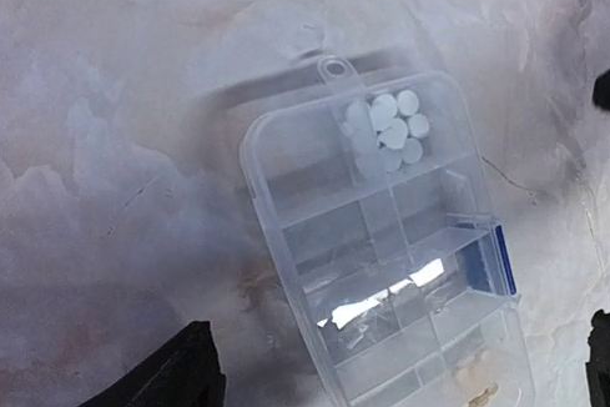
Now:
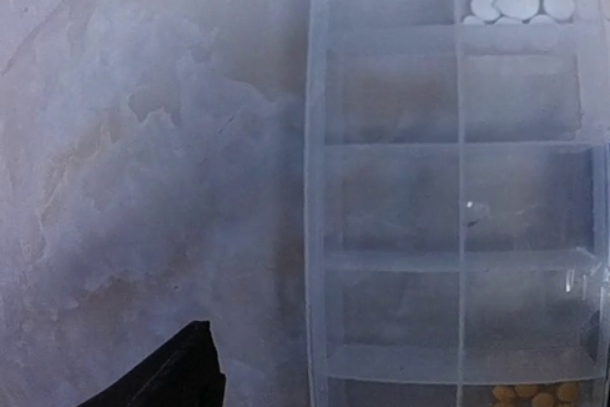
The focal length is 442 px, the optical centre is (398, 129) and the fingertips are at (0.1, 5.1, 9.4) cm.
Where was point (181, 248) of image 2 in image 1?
[81, 331]
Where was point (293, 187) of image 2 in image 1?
[213, 265]
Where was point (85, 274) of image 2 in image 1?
out of view
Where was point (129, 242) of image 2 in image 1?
[6, 324]
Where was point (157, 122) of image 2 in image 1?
[42, 182]
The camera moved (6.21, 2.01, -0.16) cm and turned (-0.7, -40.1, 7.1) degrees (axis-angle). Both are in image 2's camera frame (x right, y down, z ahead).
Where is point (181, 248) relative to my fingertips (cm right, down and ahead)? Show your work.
Same point in image 1: (81, 331)
Lens distortion: too large to triangulate
Depth ~ 11.5 cm
Right of the camera ~ -6.3 cm
Down from the camera ~ 3.5 cm
Offset = (right, down, depth) - fingertips = (-6.3, 3.5, 11.5) - (0.1, 5.1, 9.4) = (-6.4, -1.6, 2.1) cm
Between the fingers? no
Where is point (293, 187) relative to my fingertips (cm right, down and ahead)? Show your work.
Same point in image 1: (213, 265)
Lens distortion: significant, but it mostly cancels in the depth
With the camera's turn undone = (213, 265) rotated by (0.7, 40.1, -7.1) degrees = (554, 258)
Shift in x = 554 - 293 = 261 px
Pixels from centre = 554 - 398 = 156 px
Depth = (focal length * move right - pixels from centre * move ahead) / shift = (442 * 6.21 - 156 * (-0.16)) / 261 = (2744.82 - (-24.96)) / 261 = 2769.78 / 261 = 10.6 cm
Right of the camera = (x - centre x) * depth / focal length = (293 - 398) * 10.6 / 442 = -2.5 cm
Down from the camera = (y - centre y) * depth / focal length = (187 - 129) * 10.6 / 442 = 1.4 cm
Offset = (right, down, depth) - fingertips = (-2.5, 1.4, 10.6) - (0.1, 5.1, 9.4) = (-2.6, -3.7, 1.2) cm
Between the fingers? no
